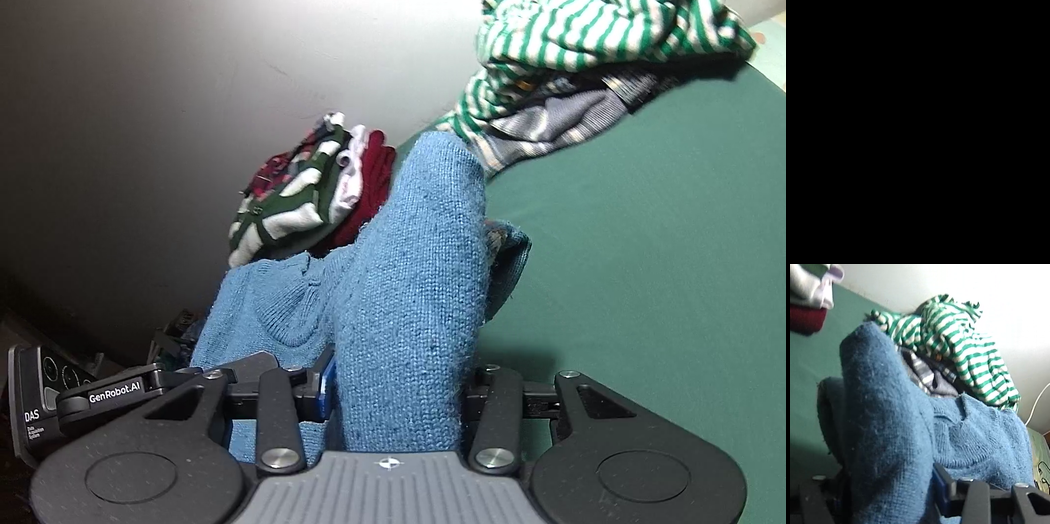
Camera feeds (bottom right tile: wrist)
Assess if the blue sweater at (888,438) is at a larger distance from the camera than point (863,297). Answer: No.
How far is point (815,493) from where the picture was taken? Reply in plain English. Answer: 81mm or so.
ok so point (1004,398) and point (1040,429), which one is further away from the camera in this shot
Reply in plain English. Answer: Point (1040,429).
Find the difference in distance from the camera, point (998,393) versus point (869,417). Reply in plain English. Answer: Approximately 419mm.
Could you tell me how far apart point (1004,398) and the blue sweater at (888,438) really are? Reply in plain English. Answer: About 459mm.
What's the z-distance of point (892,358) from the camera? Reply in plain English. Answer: I'd say 118mm.
